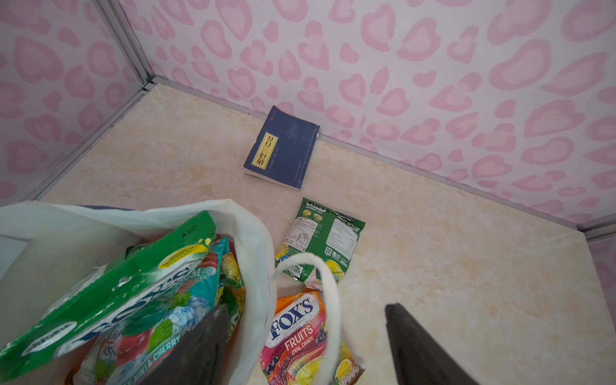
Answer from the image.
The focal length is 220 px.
(1) Which has more distance from the camera: the spot at (169, 42) or the spot at (482, 283)?
Solution: The spot at (169, 42)
(2) Depth estimate for the spot at (277, 334), please.
Solution: 32.3 centimeters
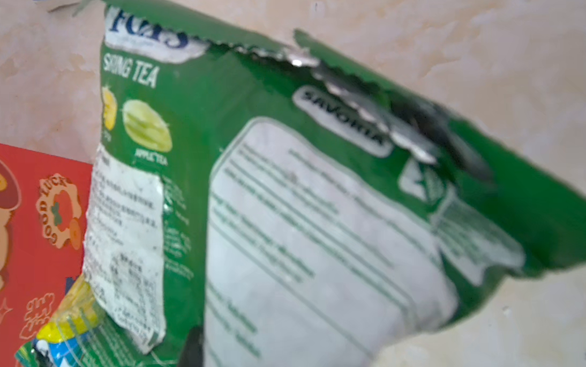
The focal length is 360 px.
(3) Which has more distance from the camera: the spot at (312, 186) or the spot at (345, 7)?
Solution: The spot at (345, 7)
(4) Depth estimate for the spot at (405, 356), please.
Solution: 25.8 centimeters
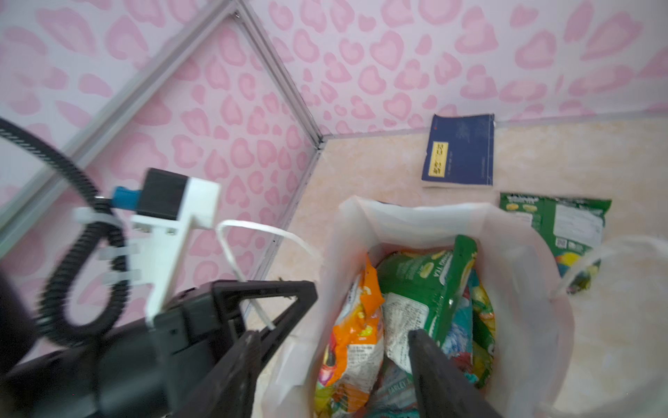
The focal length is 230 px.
(5) Which has more distance from the camera: the spot at (481, 216) or the spot at (420, 399)?
Solution: The spot at (481, 216)
(6) Depth estimate for the spot at (329, 189), please.
Solution: 63.5 centimeters
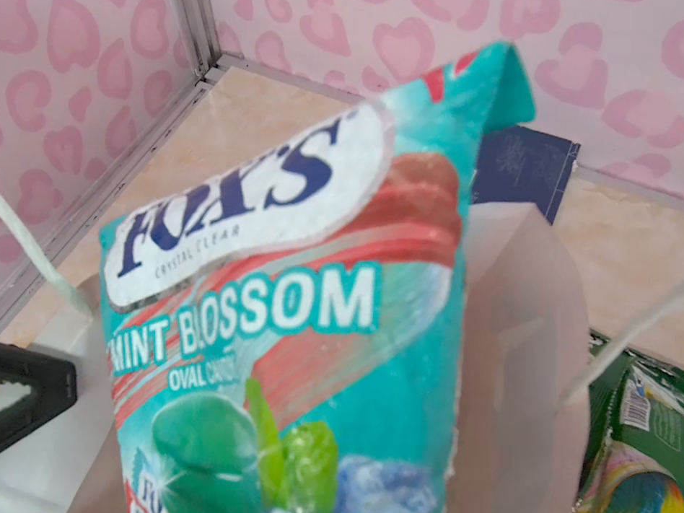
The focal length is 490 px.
(7) Which has more distance from the camera: the spot at (158, 178) or the spot at (68, 361)?
Solution: The spot at (158, 178)
(8) Depth estimate for the spot at (330, 272), please.
Solution: 8.0 centimeters
